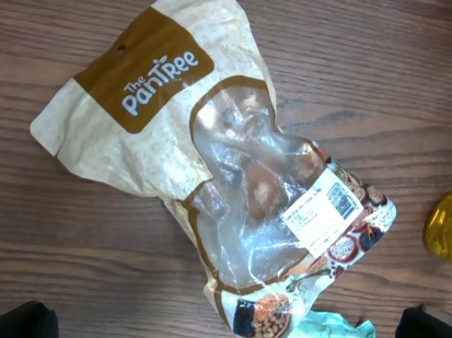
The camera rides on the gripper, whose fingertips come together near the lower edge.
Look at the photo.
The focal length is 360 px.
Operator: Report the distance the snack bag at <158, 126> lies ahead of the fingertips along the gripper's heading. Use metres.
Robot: Counting only the direction the gripper points, the snack bag at <158, 126> is ahead of the jaw tips by 0.126 metres.
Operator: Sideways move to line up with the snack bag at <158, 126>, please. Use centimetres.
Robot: In the left-right direction, the snack bag at <158, 126> is displaced from the claw by 3.6 centimetres to the left.
